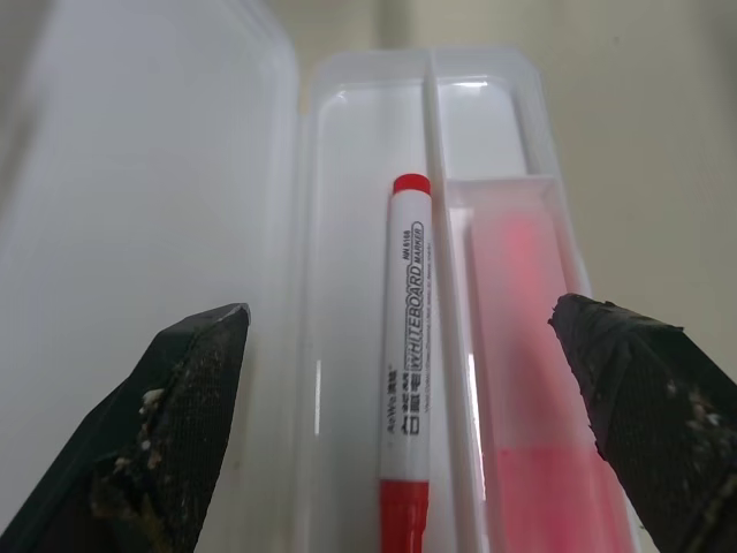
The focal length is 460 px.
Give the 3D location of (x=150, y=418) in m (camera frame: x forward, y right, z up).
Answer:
(0.061, -0.029, -0.019)

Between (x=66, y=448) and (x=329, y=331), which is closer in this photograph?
(x=66, y=448)

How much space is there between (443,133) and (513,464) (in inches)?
5.31

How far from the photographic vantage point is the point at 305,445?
139 mm

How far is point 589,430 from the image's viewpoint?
0.11m

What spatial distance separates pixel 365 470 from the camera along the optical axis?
0.14m

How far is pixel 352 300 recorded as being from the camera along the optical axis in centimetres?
16.1

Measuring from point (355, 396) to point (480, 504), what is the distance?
4.8cm

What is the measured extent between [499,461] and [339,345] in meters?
0.06

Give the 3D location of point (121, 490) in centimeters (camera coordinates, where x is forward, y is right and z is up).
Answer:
(5.7, -3.1, -2.7)

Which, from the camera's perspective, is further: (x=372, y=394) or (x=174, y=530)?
(x=372, y=394)

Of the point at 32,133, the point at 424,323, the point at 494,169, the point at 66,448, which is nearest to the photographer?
the point at 66,448

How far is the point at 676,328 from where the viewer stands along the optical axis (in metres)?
0.07

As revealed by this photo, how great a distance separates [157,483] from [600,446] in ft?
0.25

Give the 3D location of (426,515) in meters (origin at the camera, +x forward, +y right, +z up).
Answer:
(0.118, 0.015, -0.062)

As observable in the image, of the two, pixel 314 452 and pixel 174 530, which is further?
pixel 314 452

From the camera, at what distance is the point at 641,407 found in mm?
72

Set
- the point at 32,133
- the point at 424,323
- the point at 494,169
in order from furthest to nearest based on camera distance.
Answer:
the point at 494,169
the point at 424,323
the point at 32,133

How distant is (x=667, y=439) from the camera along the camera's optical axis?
0.07 metres

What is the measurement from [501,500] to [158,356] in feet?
0.31

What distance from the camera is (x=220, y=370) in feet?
0.27

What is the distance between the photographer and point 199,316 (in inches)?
3.45

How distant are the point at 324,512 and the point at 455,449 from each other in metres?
0.04
